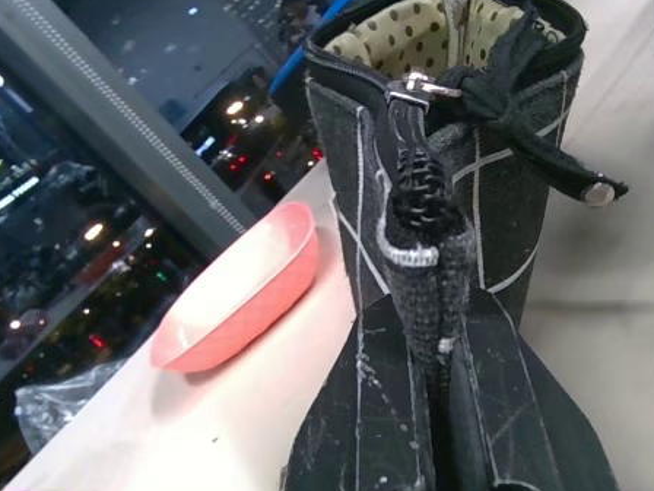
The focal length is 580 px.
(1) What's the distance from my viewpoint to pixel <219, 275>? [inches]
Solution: Close to 18 inches.
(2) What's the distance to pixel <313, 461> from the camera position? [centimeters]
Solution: I'd estimate 6 centimeters.
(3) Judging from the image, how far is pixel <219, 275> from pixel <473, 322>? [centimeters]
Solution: That's roughly 40 centimeters.
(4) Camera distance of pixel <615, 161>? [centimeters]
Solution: Approximately 23 centimeters.
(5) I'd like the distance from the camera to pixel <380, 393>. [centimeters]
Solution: Roughly 6 centimeters.
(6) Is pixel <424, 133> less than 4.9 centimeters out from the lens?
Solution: no
